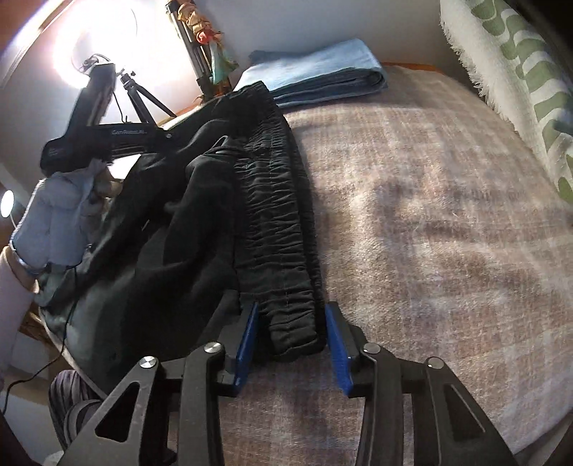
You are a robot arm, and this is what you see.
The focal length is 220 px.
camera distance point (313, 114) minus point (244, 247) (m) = 0.102
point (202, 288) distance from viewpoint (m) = 0.126
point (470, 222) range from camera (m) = 0.117
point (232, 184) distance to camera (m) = 0.148
